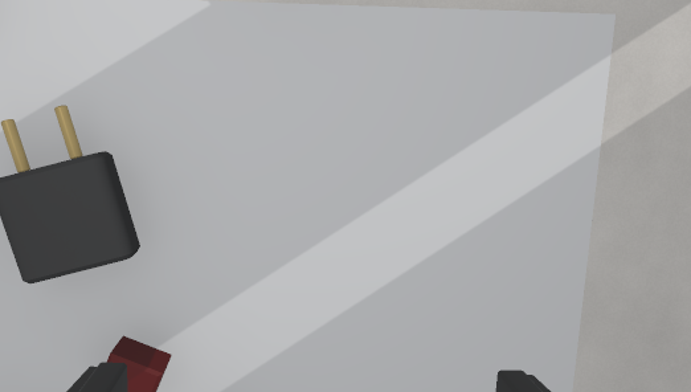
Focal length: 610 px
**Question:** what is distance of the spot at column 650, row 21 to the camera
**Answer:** It's 23.0cm away.

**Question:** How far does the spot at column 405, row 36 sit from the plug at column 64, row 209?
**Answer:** The distance is about 13.3cm.

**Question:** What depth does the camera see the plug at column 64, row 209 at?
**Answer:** The plug at column 64, row 209 sits about 19.9cm away.

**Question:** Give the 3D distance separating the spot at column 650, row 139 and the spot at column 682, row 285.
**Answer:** Roughly 5.9cm in a straight line.

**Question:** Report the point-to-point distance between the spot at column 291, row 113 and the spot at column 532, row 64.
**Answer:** The distance is about 8.8cm.

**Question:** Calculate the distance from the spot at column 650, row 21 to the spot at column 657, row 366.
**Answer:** About 13.2cm apart.

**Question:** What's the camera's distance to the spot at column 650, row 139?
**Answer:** About 23.5cm.

